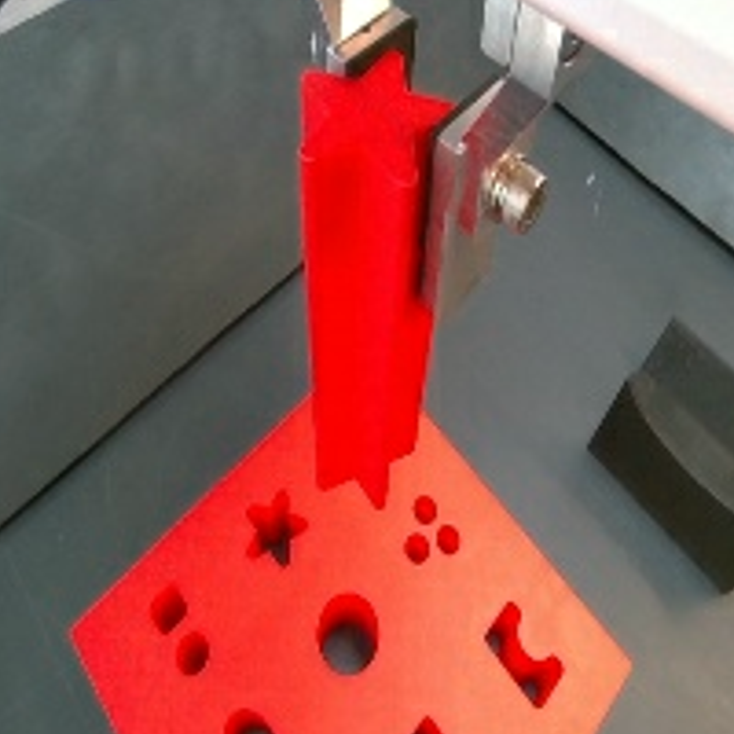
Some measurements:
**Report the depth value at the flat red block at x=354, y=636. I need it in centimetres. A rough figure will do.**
37

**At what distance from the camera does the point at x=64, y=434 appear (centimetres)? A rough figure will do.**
41

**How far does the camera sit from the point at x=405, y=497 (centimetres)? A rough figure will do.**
37

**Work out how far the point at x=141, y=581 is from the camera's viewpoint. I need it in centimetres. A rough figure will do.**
34

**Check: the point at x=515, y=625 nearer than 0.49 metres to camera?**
Yep.

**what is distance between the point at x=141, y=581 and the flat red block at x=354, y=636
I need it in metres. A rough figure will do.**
0.13

